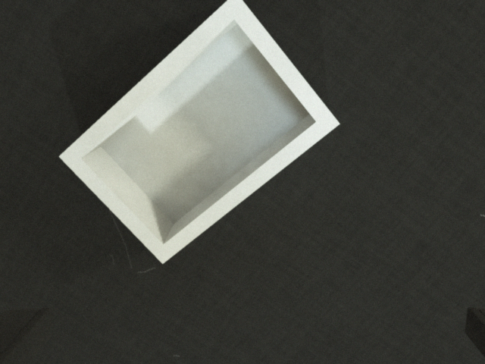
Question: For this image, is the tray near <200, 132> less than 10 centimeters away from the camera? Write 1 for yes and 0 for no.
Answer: 0

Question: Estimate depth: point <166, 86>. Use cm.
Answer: 19.8 centimeters

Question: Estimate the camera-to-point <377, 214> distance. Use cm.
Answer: 21.8 centimeters

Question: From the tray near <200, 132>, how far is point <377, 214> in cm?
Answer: 9.5 centimeters

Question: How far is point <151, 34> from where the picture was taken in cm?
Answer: 19.8 centimeters

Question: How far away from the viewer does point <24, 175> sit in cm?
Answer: 21.9 centimeters

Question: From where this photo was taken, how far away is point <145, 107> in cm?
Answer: 20.4 centimeters

